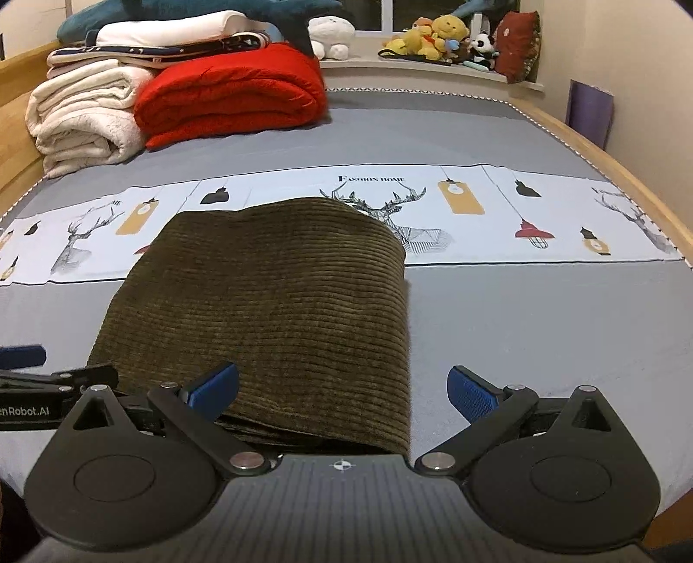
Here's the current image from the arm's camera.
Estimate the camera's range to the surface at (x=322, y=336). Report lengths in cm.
around 24.6 centimetres
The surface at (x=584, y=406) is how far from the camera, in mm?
around 69 millimetres
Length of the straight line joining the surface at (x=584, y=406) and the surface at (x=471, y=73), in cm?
around 151.8 centimetres
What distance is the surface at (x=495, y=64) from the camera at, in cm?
around 114.2 centimetres
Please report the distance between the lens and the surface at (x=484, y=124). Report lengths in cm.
around 88.1 centimetres
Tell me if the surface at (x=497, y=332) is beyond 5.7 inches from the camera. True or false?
true
